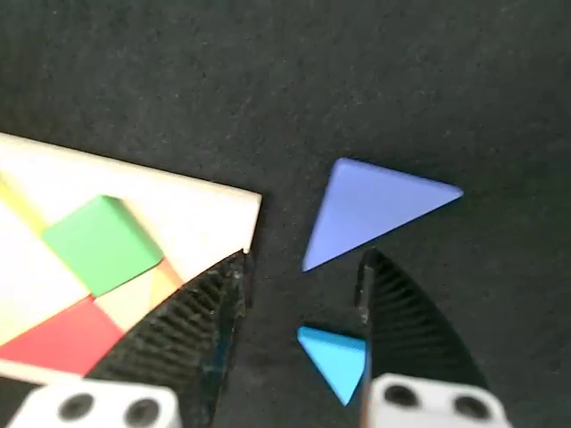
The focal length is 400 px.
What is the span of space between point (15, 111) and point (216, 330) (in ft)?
0.391

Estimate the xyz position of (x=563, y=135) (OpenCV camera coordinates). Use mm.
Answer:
(106, -27, 152)

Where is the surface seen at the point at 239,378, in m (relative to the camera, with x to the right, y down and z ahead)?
(-0.021, 0.087, 0.207)

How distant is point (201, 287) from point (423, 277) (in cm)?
10.8

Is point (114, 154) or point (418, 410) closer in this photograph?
point (418, 410)

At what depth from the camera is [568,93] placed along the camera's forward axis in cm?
14.6

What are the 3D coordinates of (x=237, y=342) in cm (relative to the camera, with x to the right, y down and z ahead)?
(-2.1, 6.6, 19.7)

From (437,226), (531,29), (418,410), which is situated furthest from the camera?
(437,226)

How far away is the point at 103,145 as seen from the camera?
0.158 metres

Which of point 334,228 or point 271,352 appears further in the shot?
point 271,352

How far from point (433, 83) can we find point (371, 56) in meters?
0.024

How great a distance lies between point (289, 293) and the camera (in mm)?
185

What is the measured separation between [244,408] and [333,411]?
47 mm

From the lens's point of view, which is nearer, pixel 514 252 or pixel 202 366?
pixel 202 366

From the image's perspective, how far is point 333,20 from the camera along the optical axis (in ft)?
0.453

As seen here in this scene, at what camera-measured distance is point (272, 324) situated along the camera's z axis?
19.2cm

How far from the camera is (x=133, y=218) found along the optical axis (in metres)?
0.170

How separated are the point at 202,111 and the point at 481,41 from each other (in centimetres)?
10.1

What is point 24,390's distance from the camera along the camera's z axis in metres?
0.211

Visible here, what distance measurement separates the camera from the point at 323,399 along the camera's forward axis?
21.2cm

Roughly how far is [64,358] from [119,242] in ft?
0.255

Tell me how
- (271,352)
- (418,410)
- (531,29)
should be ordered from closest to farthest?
(418,410), (531,29), (271,352)

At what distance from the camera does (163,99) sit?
15.0 centimetres
